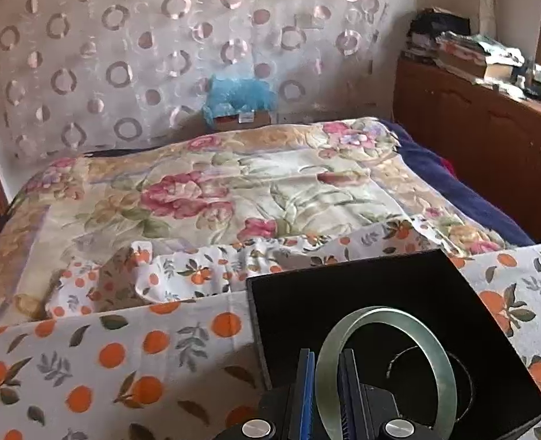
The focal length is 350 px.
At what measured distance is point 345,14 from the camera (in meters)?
1.74

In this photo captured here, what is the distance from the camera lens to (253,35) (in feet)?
5.80

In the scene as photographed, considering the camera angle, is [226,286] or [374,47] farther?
[374,47]

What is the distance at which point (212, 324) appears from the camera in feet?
0.79

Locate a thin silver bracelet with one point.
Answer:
(400, 358)

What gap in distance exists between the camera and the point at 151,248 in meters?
0.69

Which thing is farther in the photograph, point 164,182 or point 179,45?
point 179,45

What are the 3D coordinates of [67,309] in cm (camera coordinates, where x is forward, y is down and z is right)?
(54.6, 14.2, -37.0)

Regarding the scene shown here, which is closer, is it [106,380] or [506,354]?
[506,354]

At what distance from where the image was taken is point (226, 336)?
0.23m

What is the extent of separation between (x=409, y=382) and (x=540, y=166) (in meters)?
1.40

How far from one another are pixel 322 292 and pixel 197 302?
0.10 meters

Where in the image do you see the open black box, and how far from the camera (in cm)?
[362,294], 20.6 cm

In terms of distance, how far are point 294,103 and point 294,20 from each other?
1.633 feet

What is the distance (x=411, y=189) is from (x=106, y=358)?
94.3 cm

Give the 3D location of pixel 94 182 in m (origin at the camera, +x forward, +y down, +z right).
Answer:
(1.103, -0.146, -0.604)

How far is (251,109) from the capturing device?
1.84 m

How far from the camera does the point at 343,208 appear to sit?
88.3 cm

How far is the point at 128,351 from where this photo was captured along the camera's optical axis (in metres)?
0.22

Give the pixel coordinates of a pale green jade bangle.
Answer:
(438, 368)
